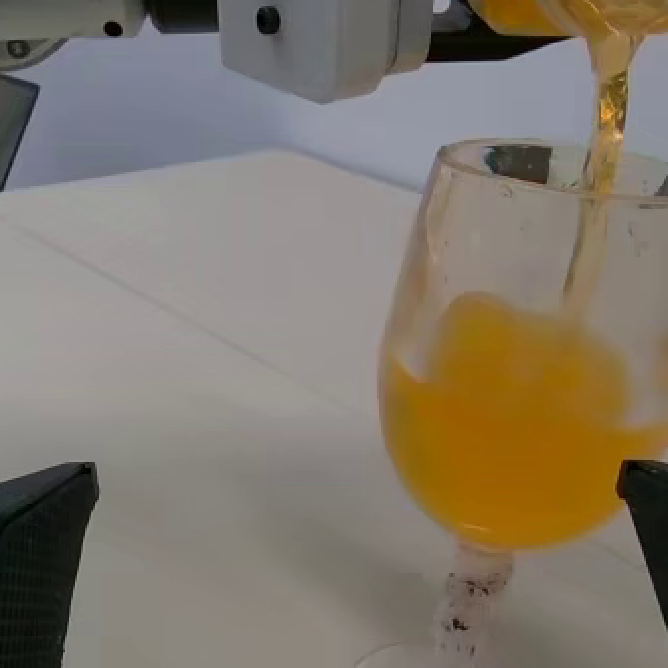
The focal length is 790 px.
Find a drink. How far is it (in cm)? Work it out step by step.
Pixel: (512, 435)
Edges: (411, 491), (614, 350)
Span in the image = sqrt((614 - 411)^2 + (491 - 350)^2) = 247 px
Actual span ≈ 5.5 cm
Depth = focal length * actual span / span in the image = 790 * 5.5 / 247 = 17.6 cm
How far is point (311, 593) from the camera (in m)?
0.298
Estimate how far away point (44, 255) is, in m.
0.592
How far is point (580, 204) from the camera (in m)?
0.142
